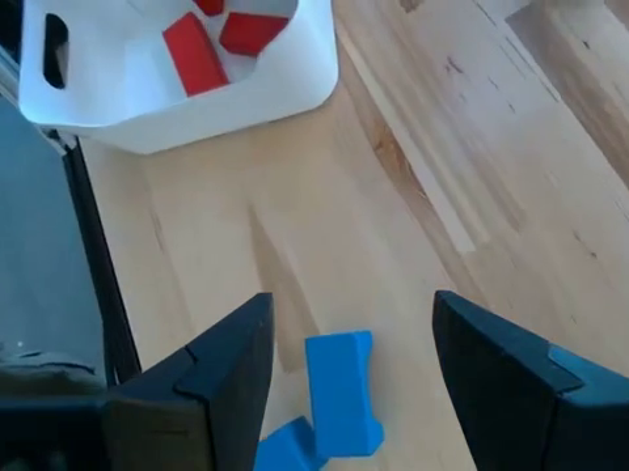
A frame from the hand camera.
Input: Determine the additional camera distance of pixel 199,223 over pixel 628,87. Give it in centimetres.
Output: approximately 8.3 cm
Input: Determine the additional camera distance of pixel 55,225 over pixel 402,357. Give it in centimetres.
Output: approximately 108.2 cm
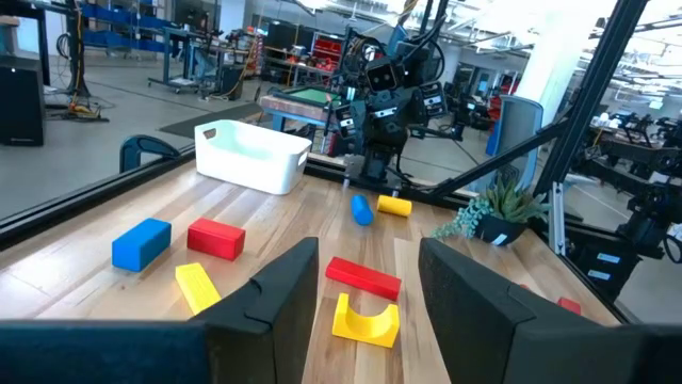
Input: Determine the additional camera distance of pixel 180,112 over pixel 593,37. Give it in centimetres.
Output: approximately 88.9 cm
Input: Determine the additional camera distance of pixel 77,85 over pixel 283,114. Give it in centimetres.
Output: approximately 180.5 cm
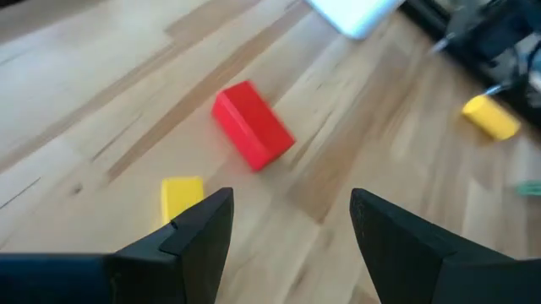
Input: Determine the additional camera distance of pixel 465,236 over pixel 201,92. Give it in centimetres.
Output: approximately 4.8 cm
